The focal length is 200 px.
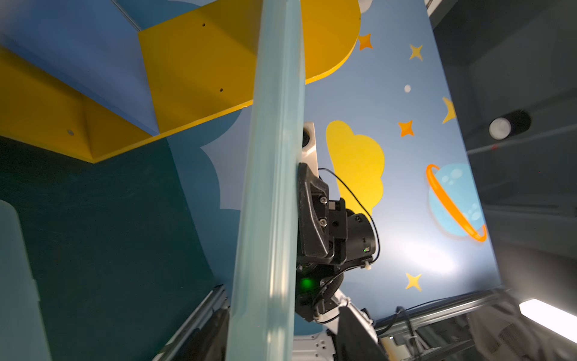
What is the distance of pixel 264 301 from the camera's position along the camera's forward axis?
0.086 meters

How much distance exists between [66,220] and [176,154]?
0.423 m

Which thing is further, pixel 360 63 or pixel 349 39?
pixel 360 63

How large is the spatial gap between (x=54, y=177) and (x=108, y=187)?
8.6 cm

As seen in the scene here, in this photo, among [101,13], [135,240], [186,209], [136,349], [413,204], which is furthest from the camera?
[413,204]

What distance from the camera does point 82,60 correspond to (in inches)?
9.44

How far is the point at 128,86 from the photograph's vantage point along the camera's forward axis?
312mm

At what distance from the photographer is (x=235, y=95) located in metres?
0.354

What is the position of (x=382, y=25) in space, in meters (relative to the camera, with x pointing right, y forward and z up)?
(0.326, 0.672, 0.532)

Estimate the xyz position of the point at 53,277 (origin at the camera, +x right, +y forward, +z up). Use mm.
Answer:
(-315, 274, -102)

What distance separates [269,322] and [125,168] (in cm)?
51.6

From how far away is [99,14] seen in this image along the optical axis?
11.46 inches

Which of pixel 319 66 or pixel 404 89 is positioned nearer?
pixel 319 66

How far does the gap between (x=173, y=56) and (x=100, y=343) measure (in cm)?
46.0

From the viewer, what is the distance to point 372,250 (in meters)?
0.264

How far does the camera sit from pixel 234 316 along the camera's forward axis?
8.4 centimetres

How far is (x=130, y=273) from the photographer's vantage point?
1.288 ft

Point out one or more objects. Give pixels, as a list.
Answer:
- case (271, 202)
